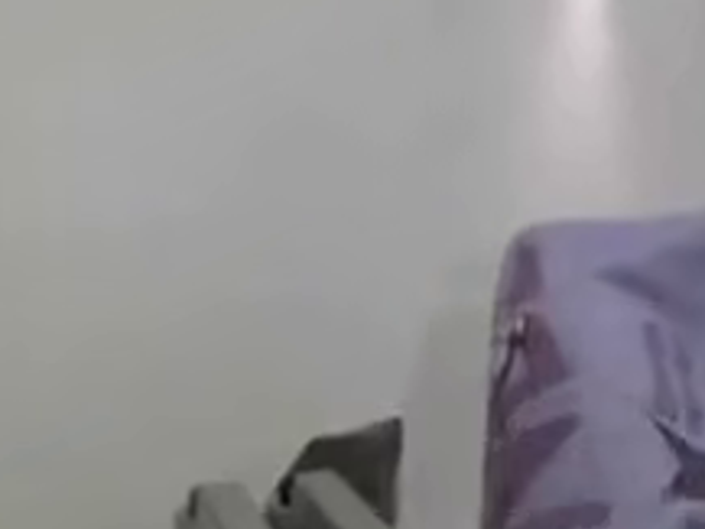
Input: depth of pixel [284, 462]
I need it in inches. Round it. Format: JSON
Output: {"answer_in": 10}
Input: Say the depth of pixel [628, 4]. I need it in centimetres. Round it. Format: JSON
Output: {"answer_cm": 45}
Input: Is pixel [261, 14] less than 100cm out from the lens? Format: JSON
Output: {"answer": true}
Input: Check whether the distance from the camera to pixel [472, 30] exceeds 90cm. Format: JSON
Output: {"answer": false}
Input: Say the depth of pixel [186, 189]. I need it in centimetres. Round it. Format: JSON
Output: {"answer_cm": 36}
